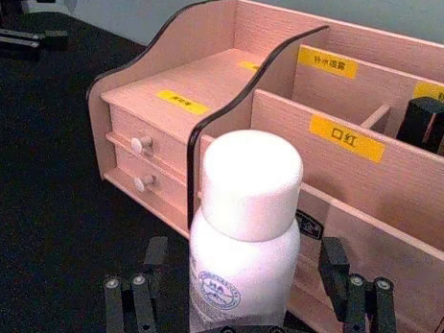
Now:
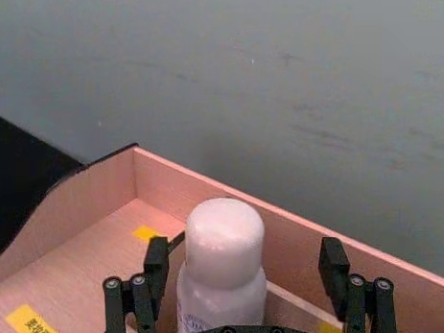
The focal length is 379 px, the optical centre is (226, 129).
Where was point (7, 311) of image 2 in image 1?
[154, 91]
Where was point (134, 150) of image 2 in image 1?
[238, 0]
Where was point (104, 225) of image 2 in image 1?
[211, 59]
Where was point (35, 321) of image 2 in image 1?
[177, 97]
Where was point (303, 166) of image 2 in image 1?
[383, 21]
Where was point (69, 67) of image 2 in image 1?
out of view
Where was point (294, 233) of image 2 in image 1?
[385, 47]
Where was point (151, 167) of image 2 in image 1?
[253, 13]
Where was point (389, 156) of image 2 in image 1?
out of view
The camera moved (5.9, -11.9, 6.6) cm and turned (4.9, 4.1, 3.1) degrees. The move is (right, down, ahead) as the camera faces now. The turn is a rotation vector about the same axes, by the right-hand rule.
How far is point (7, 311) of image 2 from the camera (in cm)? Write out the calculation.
Match in image 1: (154, 91)
Lens distortion: small
With the camera's turn undone = (154, 91) rotated by (-4.9, -4.1, -3.1) degrees = (125, 128)
Parallax in y = 128 - 311 = -183 px
Pixels from centre = 128 - 129 = -1 px
Depth = (focal length * move down - pixels from centre * move ahead) / parallax = (379 * (-11.9) - (-1) * 6.6) / (-183) = (-4510.1 - (-6.6)) / (-183) = -4503.5 / (-183) = 24.6 cm
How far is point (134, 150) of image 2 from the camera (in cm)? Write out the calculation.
Match in image 1: (238, 0)
Lens distortion: small
With the camera's turn undone = (238, 0) rotated by (-4.9, -4.1, -3.1) degrees = (205, 35)
Parallax in y = 35 - 150 = -115 px
Pixels from centre = 35 - 129 = -94 px
Depth = (focal length * move down - pixels from centre * move ahead) / parallax = (379 * (-11.9) - (-94) * 6.6) / (-115) = (-4510.1 - (-620.4)) / (-115) = -3889.7 / (-115) = 33.8 cm
